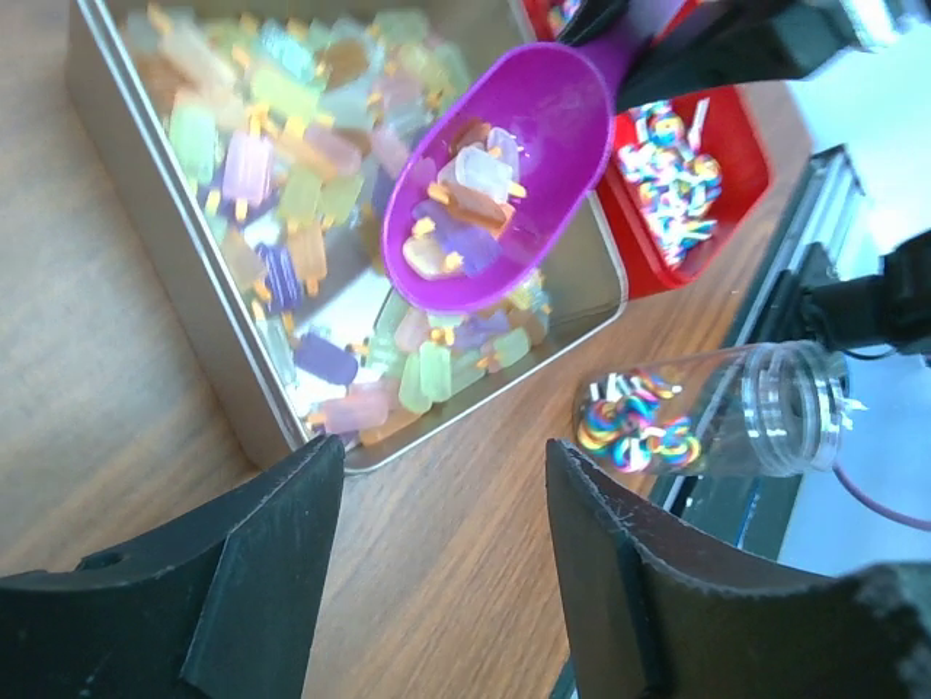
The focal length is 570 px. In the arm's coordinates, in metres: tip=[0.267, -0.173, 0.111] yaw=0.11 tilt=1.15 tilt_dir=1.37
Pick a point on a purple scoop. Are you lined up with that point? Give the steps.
Purple scoop: at (544, 93)
Spot straight below the gripper: (306, 457)
Gap right in the image: about 0.053 m
Gap up in the image: about 0.137 m
Image right, in the arm's axes = (cos(yaw), sin(yaw)) = (cos(0.11), sin(0.11)) = (0.994, 0.110)
Image up, in the arm's axes = (-sin(yaw), cos(yaw)) = (-0.110, 0.994)
Move = gap right * image right + gap up * image up = 0.053 * (0.994, 0.110) + 0.137 * (-0.110, 0.994) = (0.038, 0.142) m
Goal = tip + move = (0.267, -0.173) + (0.038, 0.142) = (0.305, -0.031) m
Length of the move = sqrt(0.038^2 + 0.142^2) = 0.147 m
Lined up (within 0.02 m)? 0.147 >= 0.02, so no
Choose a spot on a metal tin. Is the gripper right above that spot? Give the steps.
Metal tin: at (586, 283)
Spot straight below the gripper: (306, 457)
Gap right in the image: about 0.133 m
Gap up in the image: about 0.092 m
Image right, in the arm's axes = (cos(yaw), sin(yaw)) = (cos(0.11), sin(0.11)) = (0.994, 0.110)
Image up, in the arm's axes = (-sin(yaw), cos(yaw)) = (-0.110, 0.994)
Move = gap right * image right + gap up * image up = 0.133 * (0.994, 0.110) + 0.092 * (-0.110, 0.994) = (0.122, 0.106) m
Goal = tip + move = (0.267, -0.173) + (0.122, 0.106) = (0.389, -0.067) m
Length of the move = sqrt(0.122^2 + 0.106^2) = 0.162 m
Lined up (within 0.02 m)? 0.162 >= 0.02, so no
